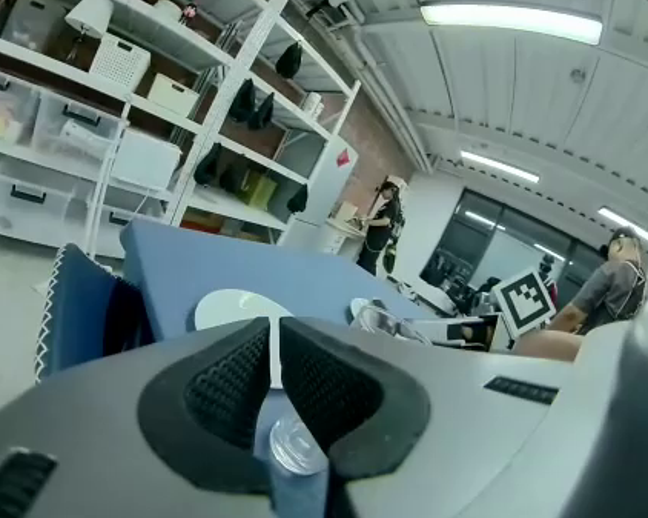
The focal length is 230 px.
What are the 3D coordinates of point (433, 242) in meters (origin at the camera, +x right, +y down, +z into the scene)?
(2.310, -0.288, 4.869)

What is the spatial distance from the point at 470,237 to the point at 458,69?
11.390 ft

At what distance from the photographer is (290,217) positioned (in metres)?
1.904

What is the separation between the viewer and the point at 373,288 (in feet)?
2.435

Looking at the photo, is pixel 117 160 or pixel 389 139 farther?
pixel 389 139

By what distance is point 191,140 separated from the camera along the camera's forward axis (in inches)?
53.55

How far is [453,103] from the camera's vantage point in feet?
8.319

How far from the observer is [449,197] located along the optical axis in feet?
15.414

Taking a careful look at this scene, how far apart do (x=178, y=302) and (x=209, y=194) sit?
4.719 feet

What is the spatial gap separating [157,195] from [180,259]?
988mm

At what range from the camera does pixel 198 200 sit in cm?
122.2

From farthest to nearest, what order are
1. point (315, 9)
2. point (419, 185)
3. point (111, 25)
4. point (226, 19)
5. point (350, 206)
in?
point (419, 185), point (350, 206), point (315, 9), point (226, 19), point (111, 25)

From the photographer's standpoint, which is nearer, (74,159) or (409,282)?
(74,159)

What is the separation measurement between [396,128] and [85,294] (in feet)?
13.235

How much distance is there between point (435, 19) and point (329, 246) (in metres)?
2.397

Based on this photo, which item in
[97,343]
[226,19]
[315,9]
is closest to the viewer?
[97,343]

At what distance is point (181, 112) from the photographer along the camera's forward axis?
2.851ft

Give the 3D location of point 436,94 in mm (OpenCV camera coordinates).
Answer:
(1623, -2057, 2551)

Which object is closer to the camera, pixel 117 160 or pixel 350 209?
pixel 117 160

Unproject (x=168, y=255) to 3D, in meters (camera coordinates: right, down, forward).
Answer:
(-0.227, 0.004, 0.295)

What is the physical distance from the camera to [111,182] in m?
0.750

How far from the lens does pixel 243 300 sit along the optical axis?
30.2 cm

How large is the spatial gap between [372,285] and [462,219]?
16.038 feet
